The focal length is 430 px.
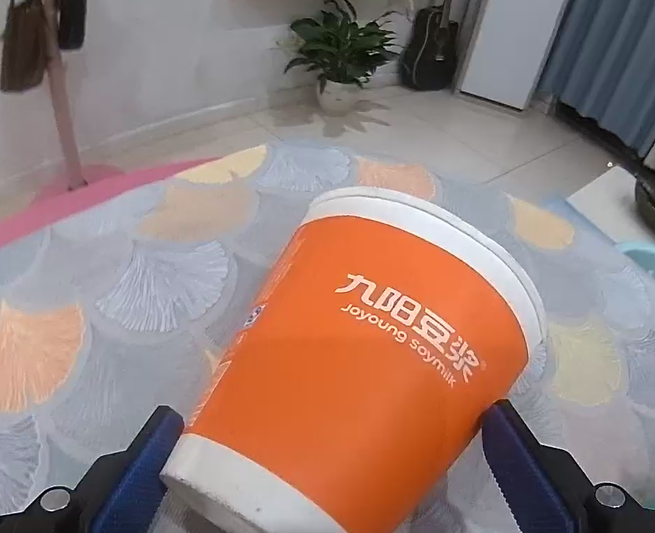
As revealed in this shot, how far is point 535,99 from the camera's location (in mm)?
2488

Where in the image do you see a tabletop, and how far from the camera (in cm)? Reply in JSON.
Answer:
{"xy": [6, 322], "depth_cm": 13.6}

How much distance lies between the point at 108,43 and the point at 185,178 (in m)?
1.40

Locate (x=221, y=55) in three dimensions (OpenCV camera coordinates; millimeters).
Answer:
(-420, -841, 1535)

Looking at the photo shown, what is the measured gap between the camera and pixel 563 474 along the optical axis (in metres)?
0.07

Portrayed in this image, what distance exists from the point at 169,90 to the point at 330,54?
2.192ft

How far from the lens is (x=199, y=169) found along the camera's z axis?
0.21 metres

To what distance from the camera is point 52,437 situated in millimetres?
113

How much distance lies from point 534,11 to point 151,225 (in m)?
2.56

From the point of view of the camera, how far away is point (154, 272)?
0.543 feet

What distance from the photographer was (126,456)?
0.08 meters

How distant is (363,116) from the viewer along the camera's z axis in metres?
1.95

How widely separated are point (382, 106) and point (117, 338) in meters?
2.13

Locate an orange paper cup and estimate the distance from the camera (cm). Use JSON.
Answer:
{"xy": [356, 384], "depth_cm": 9.1}

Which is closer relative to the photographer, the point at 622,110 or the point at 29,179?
the point at 29,179

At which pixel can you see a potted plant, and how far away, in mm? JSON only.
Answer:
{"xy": [339, 48], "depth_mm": 1645}

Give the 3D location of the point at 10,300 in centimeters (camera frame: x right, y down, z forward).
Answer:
(-13.1, 1.2, 14.3)

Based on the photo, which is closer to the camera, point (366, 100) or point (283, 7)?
point (283, 7)

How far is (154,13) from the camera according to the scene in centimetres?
123.2

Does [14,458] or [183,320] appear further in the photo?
[183,320]
